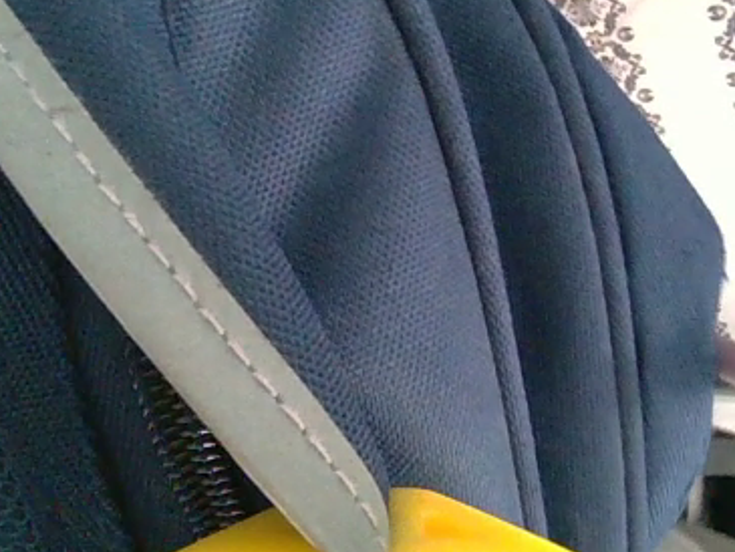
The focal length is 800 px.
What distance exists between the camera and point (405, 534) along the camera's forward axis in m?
0.08

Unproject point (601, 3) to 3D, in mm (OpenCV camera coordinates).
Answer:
(199, -232, 660)

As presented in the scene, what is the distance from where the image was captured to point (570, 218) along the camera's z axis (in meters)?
0.13

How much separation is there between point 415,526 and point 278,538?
1.4 centimetres

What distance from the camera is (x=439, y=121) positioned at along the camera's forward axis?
0.385 ft

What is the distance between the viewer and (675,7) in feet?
2.06

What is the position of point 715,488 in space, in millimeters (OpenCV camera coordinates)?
(115, 70, 263)

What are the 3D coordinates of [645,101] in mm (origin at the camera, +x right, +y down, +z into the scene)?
(247, -155, 693)

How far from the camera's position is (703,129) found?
68.1cm

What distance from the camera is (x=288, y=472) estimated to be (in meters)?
0.07

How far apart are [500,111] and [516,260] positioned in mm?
24

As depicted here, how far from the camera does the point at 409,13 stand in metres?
0.12

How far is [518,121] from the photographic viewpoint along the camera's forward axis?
0.13 meters

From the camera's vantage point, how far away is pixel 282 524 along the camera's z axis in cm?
8.1

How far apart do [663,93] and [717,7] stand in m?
0.09
